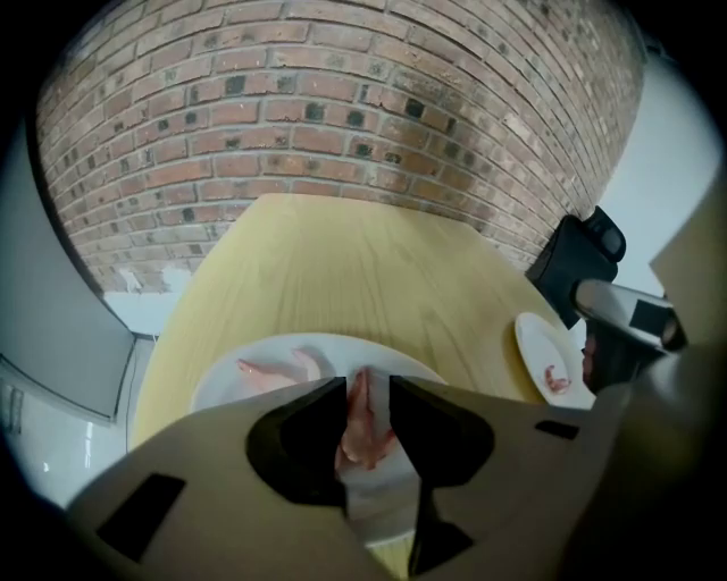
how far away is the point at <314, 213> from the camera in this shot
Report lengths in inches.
11.7 in
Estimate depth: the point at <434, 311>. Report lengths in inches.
7.2 in
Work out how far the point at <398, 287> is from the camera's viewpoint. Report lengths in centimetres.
19.8 cm
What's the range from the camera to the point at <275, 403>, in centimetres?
6.1 cm
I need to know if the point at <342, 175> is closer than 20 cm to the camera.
No
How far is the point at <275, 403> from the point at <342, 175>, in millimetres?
437 mm
